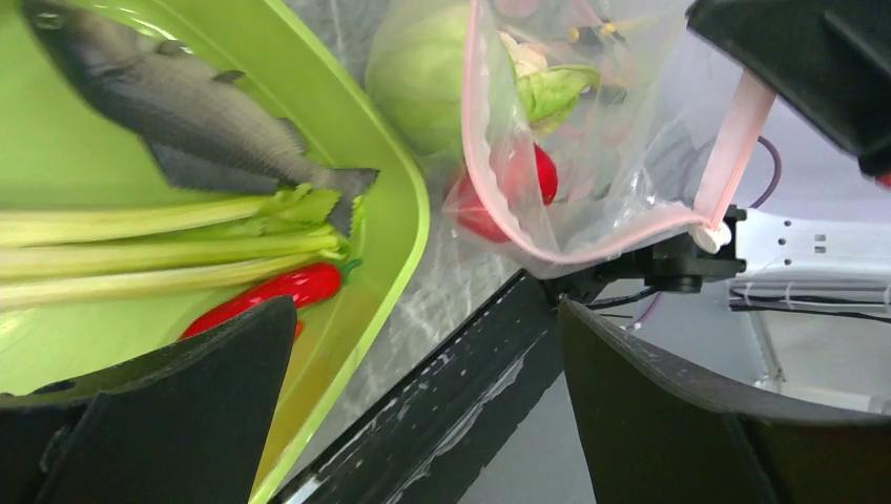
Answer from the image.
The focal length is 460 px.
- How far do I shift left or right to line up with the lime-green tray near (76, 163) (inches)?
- Left 8.2 inches
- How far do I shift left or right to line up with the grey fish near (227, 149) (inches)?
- Left 5.0 inches
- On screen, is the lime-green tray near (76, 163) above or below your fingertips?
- Above
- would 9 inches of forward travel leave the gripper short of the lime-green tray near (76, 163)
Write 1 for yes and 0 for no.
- 0
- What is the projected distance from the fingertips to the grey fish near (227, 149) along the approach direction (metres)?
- ~0.142 metres
